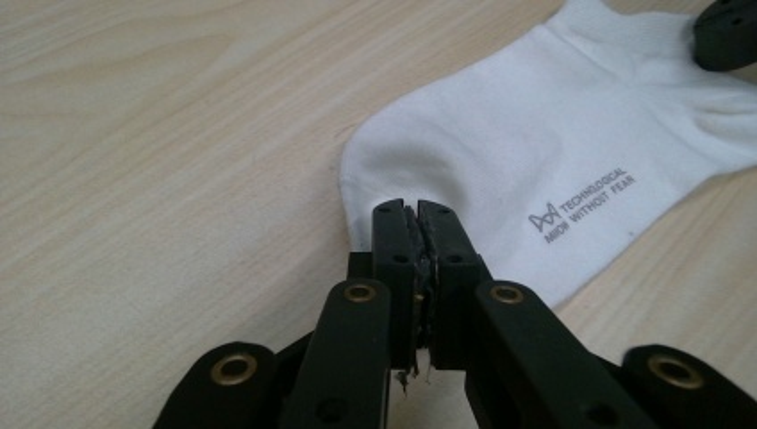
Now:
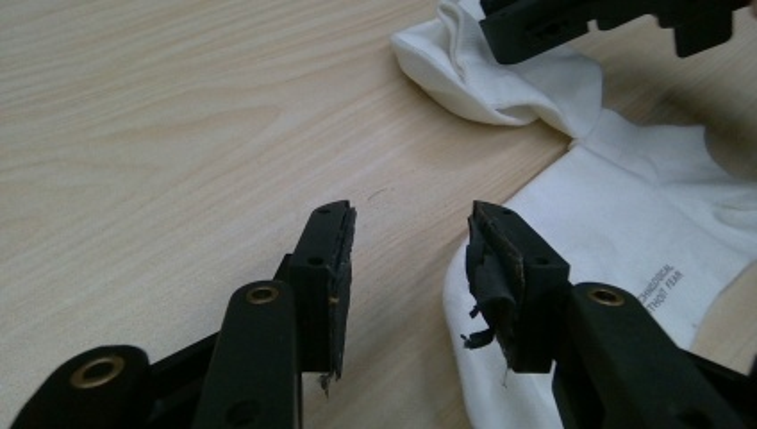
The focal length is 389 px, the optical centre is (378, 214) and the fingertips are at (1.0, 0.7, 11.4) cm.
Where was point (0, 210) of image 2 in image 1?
out of view
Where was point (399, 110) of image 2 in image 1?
[372, 31]
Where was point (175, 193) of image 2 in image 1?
[111, 143]
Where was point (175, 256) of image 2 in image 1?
[114, 214]
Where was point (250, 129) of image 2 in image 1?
[196, 64]
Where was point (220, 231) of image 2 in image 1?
[164, 183]
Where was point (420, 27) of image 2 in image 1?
out of view
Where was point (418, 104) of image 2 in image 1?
[396, 22]
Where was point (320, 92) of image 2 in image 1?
[278, 15]
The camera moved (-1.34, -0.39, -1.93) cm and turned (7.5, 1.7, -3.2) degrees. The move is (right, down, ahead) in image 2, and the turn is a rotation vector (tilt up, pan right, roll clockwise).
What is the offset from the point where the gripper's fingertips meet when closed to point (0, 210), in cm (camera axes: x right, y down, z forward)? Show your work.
Match in image 1: out of view, so can't triangulate
Estimated depth ≈ 12.9 cm
Right of the camera ≈ -12.7 cm
Down from the camera ≈ -0.2 cm
Offset = (right, down, depth) − fingertips = (-12.7, -0.2, 12.9) − (1.0, 0.7, 11.4) = (-13.7, -0.9, 1.5) cm
Would closing now pinch that exact spot? no
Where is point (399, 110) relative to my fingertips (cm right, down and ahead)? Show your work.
Match in image 1: (372, 31)
Lens distortion: small
With the camera's turn undone = (372, 31) rotated by (-7.5, -1.7, 3.2) degrees = (369, 89)
Disparity in x = 369 − 399 = -30 px
Pixels from centre = 369 − 378 = -9 px
Depth = (focal length × move right − pixels from centre × move ahead) ÷ disparity = (389 × (-1.34) − (-9) × (-1.93)) ÷ (-30) = (-521.26 − 17.37) ÷ (-30) = -538.63 ÷ (-30) = 18.0 cm
Right of the camera = (x − centre x) × depth ÷ focal length = (399 − 378) × 18.0 ÷ 389 = 1.0 cm
Down from the camera = (y − centre y) × depth ÷ focal length = (110 − 214) × 18.0 ÷ 389 = -4.8 cm
Offset = (right, down, depth) − fingertips = (1.0, -4.8, 18.0) − (1.0, 0.7, 11.4) = (0.0, -5.5, 6.6) cm
Would closing now pinch that exact spot? no
